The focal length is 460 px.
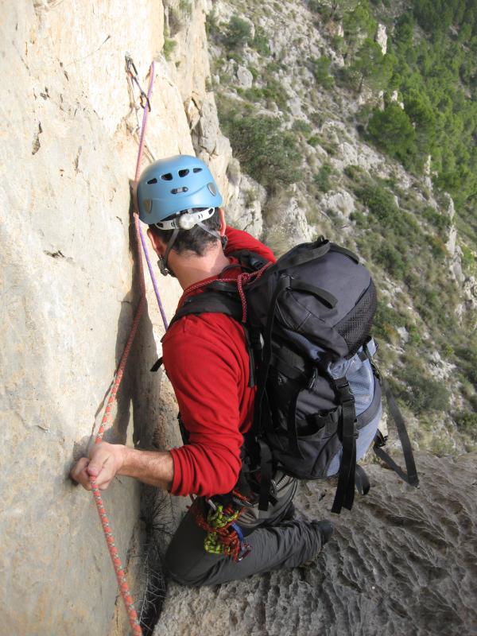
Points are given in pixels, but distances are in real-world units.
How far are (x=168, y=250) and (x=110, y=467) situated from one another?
3.94 ft

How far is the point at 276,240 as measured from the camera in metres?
18.3

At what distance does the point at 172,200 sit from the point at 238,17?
36902 millimetres

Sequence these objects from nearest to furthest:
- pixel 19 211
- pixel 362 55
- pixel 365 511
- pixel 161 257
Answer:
pixel 19 211, pixel 161 257, pixel 365 511, pixel 362 55

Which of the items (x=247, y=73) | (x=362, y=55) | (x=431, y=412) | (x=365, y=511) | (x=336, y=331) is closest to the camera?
(x=336, y=331)

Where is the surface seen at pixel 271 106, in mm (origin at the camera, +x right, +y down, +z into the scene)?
(2269, -14516, 31875)

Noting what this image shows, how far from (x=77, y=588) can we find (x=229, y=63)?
34.0 meters

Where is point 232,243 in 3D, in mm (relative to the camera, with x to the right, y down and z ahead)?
(-39, -484, 3020)

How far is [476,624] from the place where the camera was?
2232 mm

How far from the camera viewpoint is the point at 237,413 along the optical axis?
6.66 ft

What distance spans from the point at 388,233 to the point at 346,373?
114ft

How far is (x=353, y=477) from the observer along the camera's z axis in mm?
2195

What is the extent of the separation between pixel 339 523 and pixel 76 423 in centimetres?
227

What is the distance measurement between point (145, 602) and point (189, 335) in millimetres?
1785

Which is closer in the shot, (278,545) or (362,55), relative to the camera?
(278,545)

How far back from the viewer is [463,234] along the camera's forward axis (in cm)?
5106

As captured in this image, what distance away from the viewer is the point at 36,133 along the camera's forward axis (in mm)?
1797

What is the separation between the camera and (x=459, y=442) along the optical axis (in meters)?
22.5

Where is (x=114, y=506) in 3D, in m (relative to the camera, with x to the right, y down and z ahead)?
(-0.62, 0.94, 2.33)

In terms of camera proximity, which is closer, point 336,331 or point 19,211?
point 19,211

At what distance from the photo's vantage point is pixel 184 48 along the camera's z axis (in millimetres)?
9969

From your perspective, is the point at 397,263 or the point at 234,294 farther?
the point at 397,263

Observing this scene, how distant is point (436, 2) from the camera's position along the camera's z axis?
72.8 m
